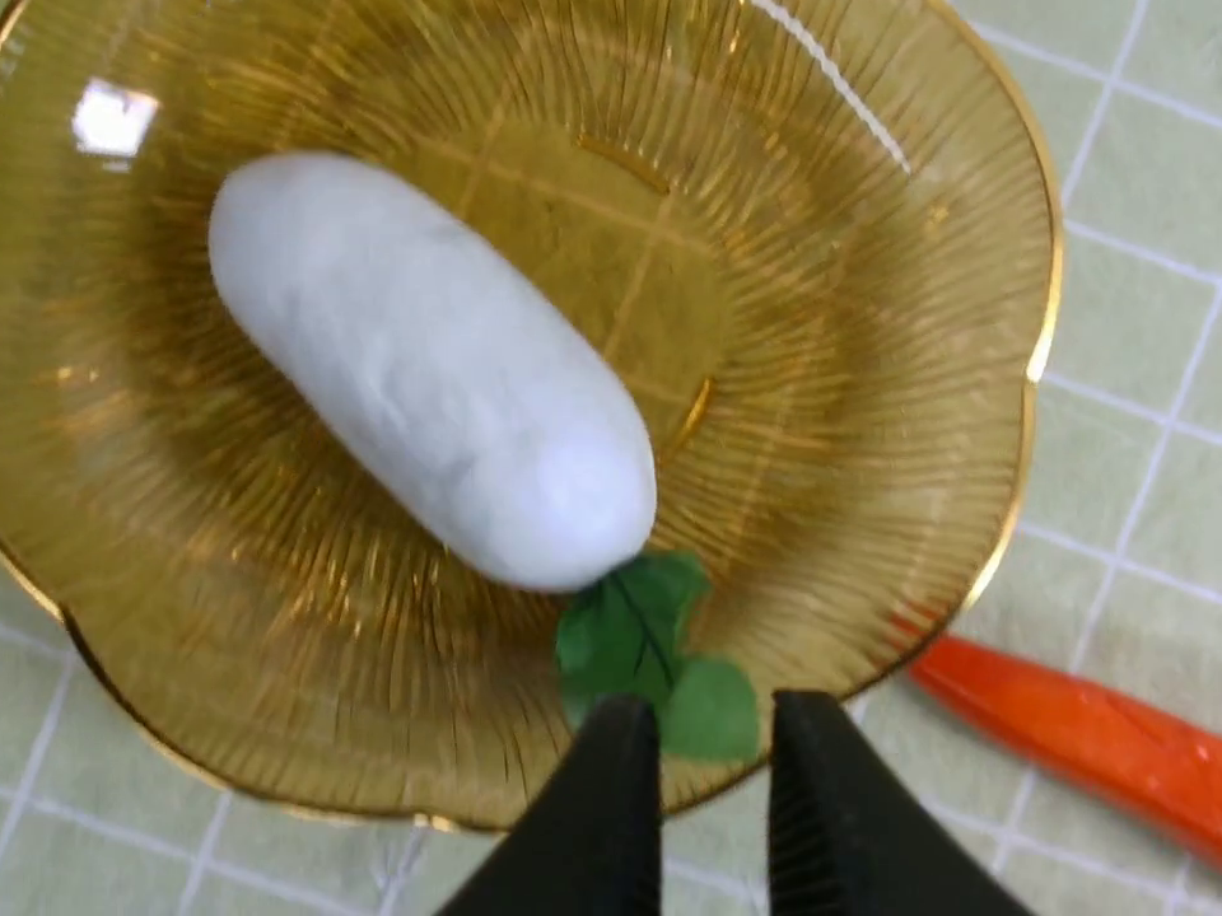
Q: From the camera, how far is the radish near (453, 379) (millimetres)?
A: Approx. 243 mm
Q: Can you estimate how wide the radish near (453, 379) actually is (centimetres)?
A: Approx. 5.6 cm
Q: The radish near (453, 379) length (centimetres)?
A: Approx. 12.1 cm
